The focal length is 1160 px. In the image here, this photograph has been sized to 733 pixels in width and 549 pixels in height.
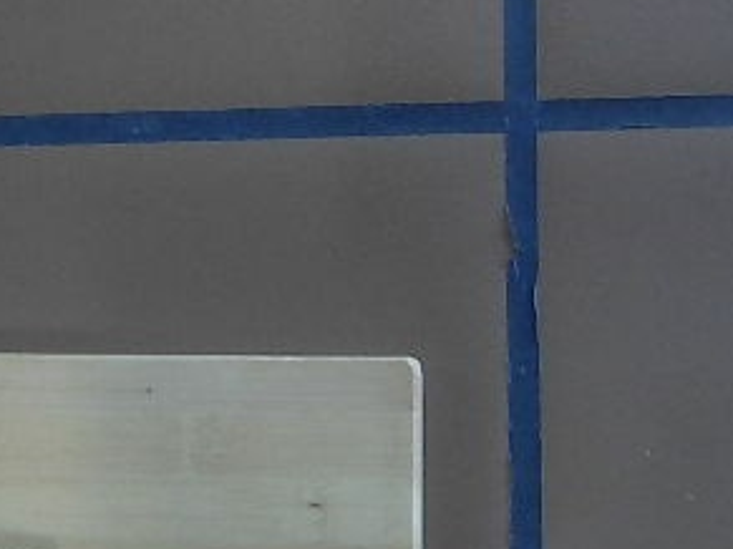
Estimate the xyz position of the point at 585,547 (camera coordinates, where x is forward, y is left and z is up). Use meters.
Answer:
(0.352, -0.067, -0.083)

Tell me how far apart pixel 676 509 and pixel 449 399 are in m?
0.08

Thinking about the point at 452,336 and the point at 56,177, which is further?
the point at 56,177

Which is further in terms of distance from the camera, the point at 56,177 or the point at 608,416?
the point at 56,177

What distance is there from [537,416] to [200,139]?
139 millimetres

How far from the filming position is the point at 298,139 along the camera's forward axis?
374 mm

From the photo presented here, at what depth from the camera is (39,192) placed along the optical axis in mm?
390

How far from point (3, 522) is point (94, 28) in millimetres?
157

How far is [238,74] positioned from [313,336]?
8.7 centimetres

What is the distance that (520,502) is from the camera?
356 millimetres

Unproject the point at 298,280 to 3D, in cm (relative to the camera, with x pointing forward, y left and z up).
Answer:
(37.2, 2.1, -0.2)

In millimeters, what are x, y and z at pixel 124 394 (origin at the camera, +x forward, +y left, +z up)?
(367, 73, -36)

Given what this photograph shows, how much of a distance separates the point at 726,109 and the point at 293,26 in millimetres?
140

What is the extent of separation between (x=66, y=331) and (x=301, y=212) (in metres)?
0.08

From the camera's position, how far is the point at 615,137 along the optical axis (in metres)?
0.35

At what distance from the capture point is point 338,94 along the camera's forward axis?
372mm

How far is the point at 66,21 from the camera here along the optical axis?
390 millimetres

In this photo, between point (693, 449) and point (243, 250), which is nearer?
point (693, 449)

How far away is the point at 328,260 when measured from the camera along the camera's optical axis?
0.37 meters

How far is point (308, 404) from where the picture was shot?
1.170 ft

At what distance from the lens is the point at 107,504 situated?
366 millimetres
